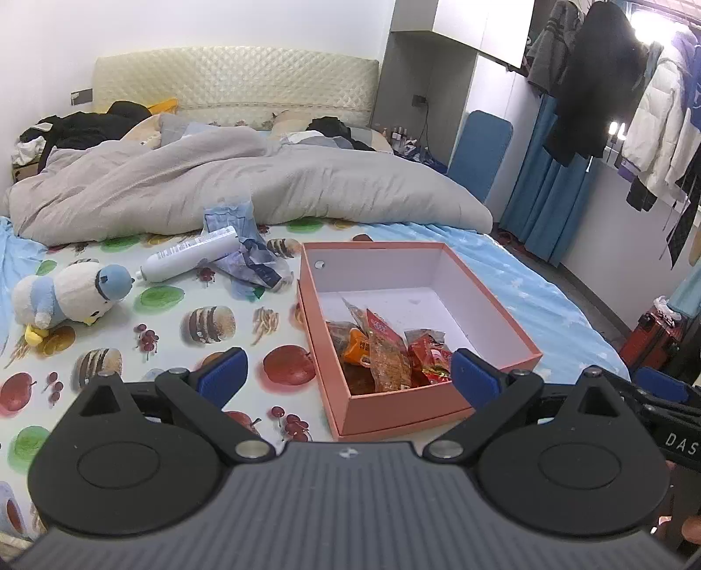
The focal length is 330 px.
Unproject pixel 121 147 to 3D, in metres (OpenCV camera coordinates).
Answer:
(-0.809, -0.450, 0.887)

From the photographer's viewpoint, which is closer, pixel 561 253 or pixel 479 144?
pixel 479 144

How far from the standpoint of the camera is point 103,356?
42.6 cm

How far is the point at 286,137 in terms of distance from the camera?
4.563ft

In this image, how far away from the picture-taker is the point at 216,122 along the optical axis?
1.691m

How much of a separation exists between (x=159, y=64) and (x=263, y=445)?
2108 mm

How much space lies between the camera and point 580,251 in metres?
2.006

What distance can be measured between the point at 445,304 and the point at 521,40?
2.007m

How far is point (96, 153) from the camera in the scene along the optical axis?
84.1cm

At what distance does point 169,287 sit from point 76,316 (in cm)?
21.4

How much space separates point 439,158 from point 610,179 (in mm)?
1260

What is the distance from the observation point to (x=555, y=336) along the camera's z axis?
0.659 metres

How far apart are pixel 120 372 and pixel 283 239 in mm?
513

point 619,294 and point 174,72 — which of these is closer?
point 174,72

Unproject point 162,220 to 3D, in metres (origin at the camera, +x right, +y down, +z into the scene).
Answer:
(-0.462, -0.134, 0.706)

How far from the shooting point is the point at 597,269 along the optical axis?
1.877m

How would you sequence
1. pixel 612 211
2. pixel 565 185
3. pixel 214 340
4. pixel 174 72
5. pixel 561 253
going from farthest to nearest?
pixel 561 253, pixel 565 185, pixel 612 211, pixel 174 72, pixel 214 340

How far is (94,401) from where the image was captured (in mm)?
68

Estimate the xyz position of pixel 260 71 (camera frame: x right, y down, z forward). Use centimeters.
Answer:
(-53.7, -120.9, 162.7)

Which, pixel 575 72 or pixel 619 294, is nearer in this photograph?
pixel 575 72

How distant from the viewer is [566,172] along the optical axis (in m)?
1.869

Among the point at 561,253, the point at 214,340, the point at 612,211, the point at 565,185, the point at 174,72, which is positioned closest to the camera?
the point at 214,340

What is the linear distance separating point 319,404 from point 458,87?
6.685 feet
